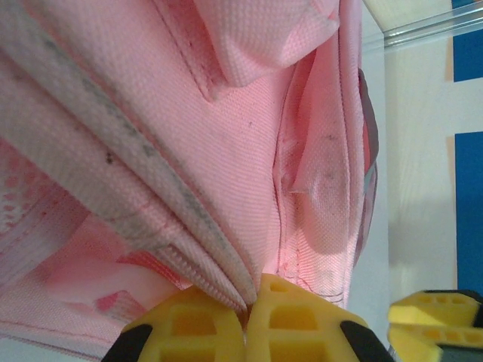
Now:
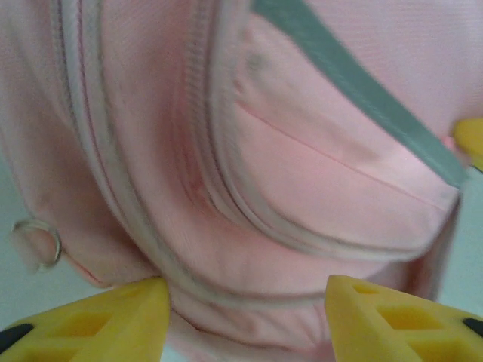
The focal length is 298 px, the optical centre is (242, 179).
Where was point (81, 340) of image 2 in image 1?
on the gripper
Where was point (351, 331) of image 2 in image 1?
on the gripper
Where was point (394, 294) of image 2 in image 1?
on the gripper
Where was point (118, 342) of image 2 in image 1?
on the gripper
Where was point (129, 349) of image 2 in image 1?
on the gripper
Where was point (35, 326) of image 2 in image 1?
on the gripper
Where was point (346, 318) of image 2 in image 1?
on the gripper
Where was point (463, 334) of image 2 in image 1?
on the gripper
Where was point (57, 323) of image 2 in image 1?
on the gripper
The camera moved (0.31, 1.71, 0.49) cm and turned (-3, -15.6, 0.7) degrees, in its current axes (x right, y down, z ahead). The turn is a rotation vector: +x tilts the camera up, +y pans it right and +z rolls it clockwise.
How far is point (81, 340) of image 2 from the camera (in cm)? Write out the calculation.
Same point in image 1: it moves with the camera, so can't triangulate
Estimated depth ≈ 5.9 cm
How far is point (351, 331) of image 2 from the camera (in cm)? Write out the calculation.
Same point in image 1: it moves with the camera, so can't triangulate
Estimated depth ≈ 7.2 cm
